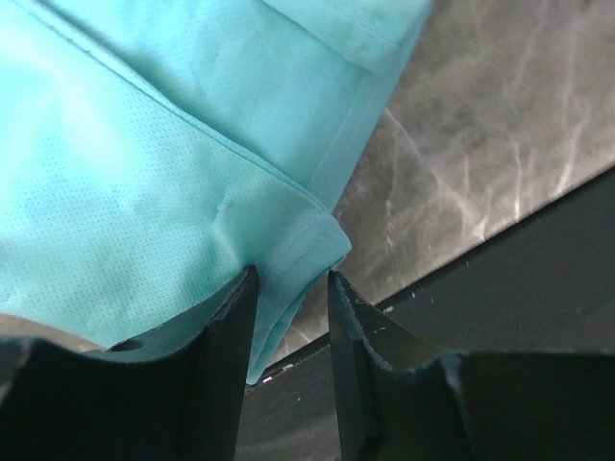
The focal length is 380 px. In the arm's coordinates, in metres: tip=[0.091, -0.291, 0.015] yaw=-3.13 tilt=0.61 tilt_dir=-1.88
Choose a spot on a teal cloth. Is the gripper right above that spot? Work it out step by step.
Teal cloth: at (184, 138)
Going straight down, the gripper lands at: (290, 275)
Error right in the image ≈ -0.036 m
Error up in the image ≈ 0.053 m
Image right, in the arm's axes = (cos(yaw), sin(yaw)) = (cos(-3.13), sin(-3.13)) = (-1.000, -0.012)
Image up, in the arm's axes = (-sin(yaw), cos(yaw)) = (0.012, -1.000)
Move = error right × image right + error up × image up = -0.036 × (-1.000, -0.012) + 0.053 × (0.012, -1.000) = (0.037, -0.053) m
Target = tip + move = (0.091, -0.291) + (0.037, -0.053) = (0.128, -0.344) m
Distance to move = √(0.037² + (-0.053)²) = 0.065 m
Lined up (within 0.02 m)? 0.065 ≥ 0.02, so no
